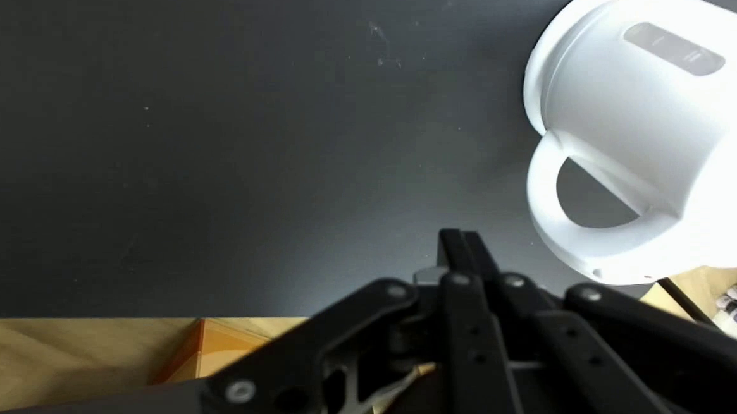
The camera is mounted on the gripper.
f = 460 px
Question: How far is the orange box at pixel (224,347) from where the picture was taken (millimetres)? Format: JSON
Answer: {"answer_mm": 1402}

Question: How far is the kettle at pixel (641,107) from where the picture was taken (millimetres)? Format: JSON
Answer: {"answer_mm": 261}

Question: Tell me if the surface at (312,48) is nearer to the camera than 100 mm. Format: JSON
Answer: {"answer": false}

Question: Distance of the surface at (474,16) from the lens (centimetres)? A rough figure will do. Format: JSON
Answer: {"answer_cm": 33}

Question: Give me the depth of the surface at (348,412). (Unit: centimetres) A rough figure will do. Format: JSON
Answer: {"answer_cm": 11}

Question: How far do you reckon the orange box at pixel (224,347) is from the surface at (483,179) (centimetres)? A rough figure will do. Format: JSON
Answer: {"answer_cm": 120}

